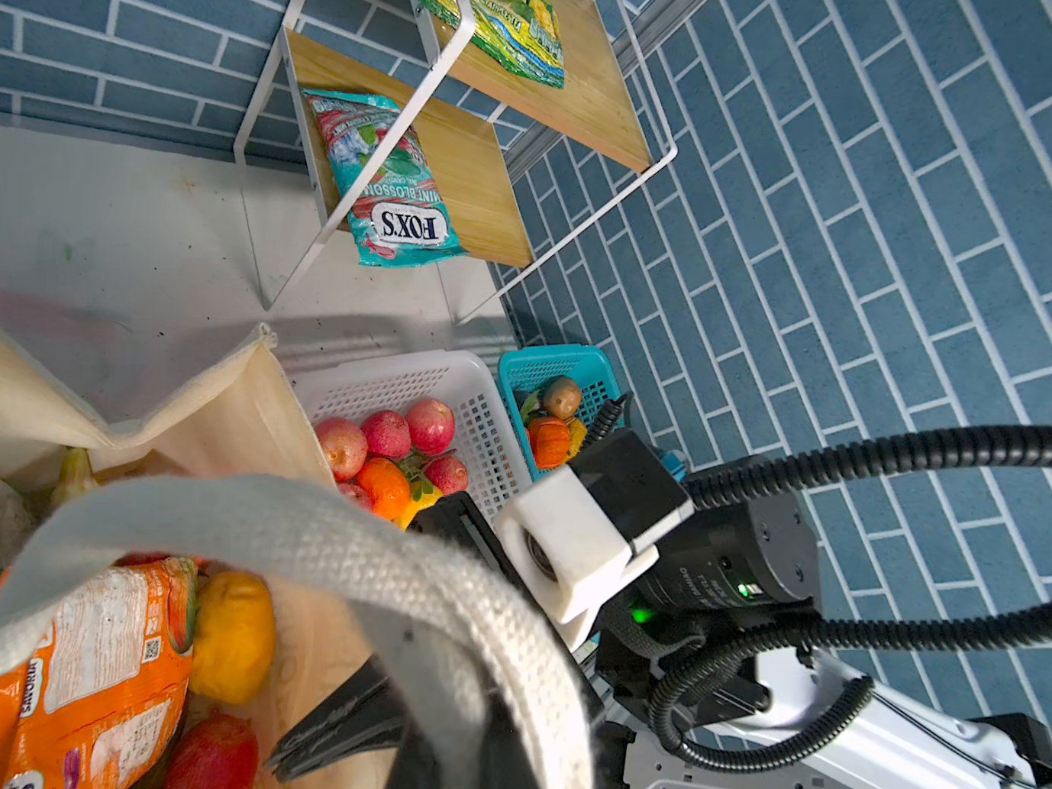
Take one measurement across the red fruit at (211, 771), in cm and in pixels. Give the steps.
Real span ≈ 5.5 cm
Edges: (170, 761), (253, 782)
Apparent span = √((253 - 170)² + (782 - 761)²) = 86 px
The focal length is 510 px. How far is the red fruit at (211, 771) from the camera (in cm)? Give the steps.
Distance from the camera = focal length × real span / apparent span = 510 × 5.5 / 86 = 32.6 cm
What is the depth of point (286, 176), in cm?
65.1
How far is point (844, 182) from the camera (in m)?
0.583
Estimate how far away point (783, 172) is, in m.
0.622
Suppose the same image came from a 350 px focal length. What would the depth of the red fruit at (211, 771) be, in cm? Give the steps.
Distance from the camera = focal length × real span / apparent span = 350 × 5.5 / 86 = 22.4 cm
